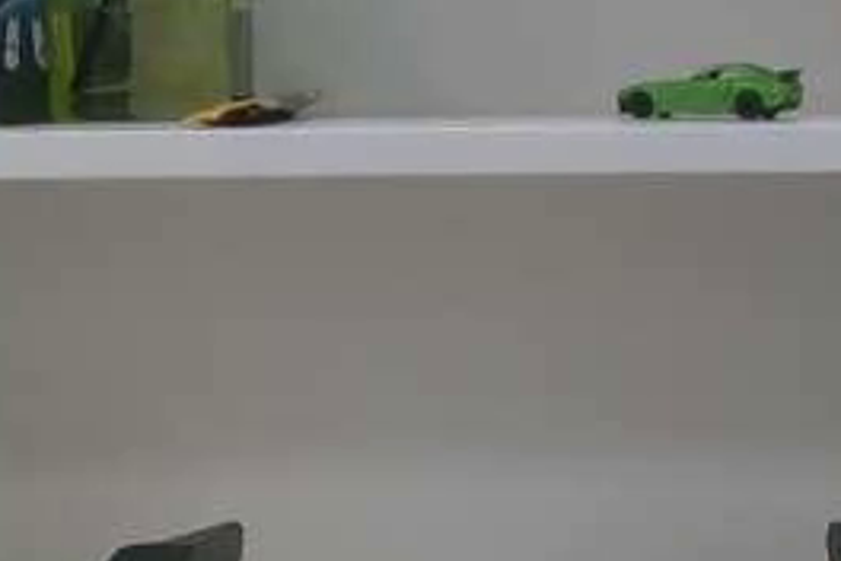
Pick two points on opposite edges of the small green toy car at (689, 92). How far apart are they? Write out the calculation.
True size ≈ 7.8 cm
Edge pixels: (622, 92), (801, 92)
Apparent size = 801 - 622 = 179 px
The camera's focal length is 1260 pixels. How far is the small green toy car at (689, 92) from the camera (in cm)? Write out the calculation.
Depth = focal length × true size / apparent size = 1260 × 7.8 / 179 = 54.9 cm
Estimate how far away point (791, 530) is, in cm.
75.6
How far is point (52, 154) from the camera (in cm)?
48.1
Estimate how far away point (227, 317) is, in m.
0.733
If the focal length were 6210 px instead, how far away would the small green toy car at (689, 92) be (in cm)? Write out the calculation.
Depth = focal length × true size / apparent size = 6210 × 7.8 / 179 = 270.6 cm
